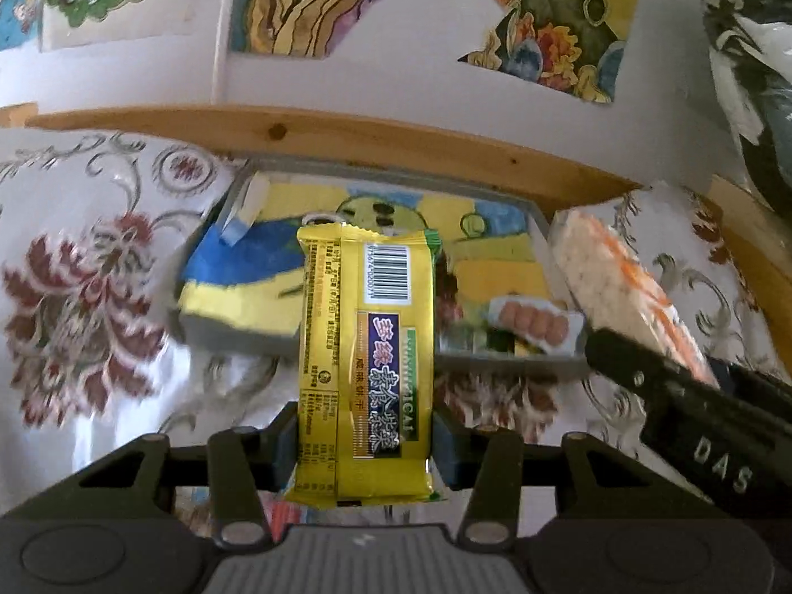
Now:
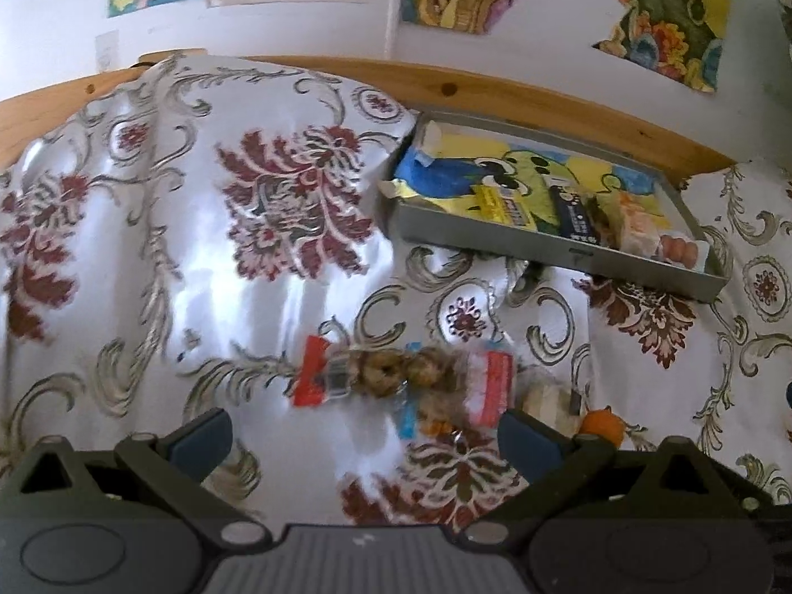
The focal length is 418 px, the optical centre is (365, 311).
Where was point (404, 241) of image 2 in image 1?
[202, 348]
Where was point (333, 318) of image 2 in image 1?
hidden
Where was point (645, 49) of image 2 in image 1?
[526, 58]
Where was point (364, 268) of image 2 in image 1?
[156, 390]
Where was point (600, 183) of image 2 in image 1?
[458, 228]
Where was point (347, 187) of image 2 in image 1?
[133, 295]
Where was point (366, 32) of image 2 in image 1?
[194, 68]
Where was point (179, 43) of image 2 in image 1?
[14, 96]
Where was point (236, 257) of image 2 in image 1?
[23, 405]
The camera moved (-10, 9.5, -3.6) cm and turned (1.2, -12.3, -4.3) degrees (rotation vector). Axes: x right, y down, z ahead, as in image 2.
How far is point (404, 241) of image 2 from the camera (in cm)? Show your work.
Match in image 1: (202, 348)
Lens distortion: too large to triangulate
Depth by eye ~ 37.9 cm
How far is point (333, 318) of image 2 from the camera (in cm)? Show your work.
Match in image 1: hidden, so can't triangulate
Depth by eye ~ 32.1 cm
